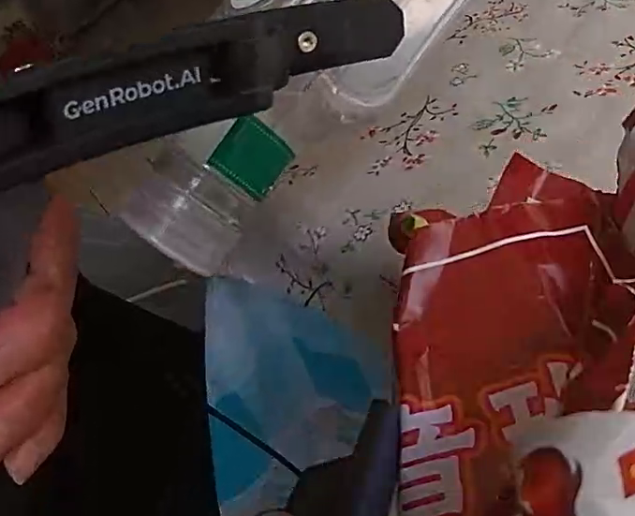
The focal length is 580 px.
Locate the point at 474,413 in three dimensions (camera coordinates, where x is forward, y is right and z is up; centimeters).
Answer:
(11.3, 3.2, -3.2)

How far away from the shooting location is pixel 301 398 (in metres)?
0.381

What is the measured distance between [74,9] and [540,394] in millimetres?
5028

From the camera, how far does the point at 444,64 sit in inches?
11.81

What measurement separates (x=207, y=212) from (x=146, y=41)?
0.073 meters

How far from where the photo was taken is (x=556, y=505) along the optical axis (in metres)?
0.069

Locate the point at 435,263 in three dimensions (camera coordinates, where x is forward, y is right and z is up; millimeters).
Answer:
(131, 27, -1)

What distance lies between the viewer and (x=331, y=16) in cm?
13.9

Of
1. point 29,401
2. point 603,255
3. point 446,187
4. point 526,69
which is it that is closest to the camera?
point 603,255

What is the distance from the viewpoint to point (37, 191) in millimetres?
140

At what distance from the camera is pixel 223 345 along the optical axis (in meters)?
0.338

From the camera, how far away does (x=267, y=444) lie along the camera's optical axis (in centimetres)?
36.4

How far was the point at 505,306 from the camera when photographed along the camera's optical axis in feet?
0.399

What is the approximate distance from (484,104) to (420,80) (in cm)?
5.3

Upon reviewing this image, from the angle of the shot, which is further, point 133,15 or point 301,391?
point 133,15

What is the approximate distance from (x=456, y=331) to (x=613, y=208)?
0.152ft

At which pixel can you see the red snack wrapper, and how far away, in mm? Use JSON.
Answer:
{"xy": [525, 379], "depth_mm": 113}

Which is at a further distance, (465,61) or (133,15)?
(133,15)
